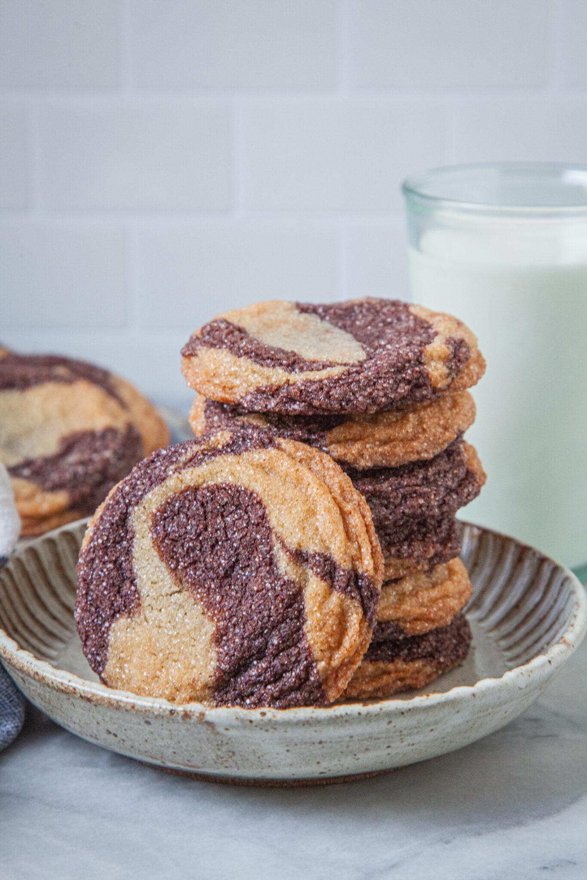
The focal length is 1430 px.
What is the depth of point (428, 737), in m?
0.373
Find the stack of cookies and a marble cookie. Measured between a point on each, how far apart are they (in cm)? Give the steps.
Stack of cookies: pixel (376, 439), depth ~ 40.4 cm
Marble cookie: pixel (232, 575), depth ~ 39.3 cm
Difference in the image plane ~ 5.5 cm
Depth difference = 40.4 - 39.3 = 1.1 cm
Straight-line distance = sqrt(difference in the image plane**2 + depth difference**2) = sqrt(5.5**2 + 1.1**2) = 5.6 cm
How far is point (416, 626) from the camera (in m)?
0.426
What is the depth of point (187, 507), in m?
0.400
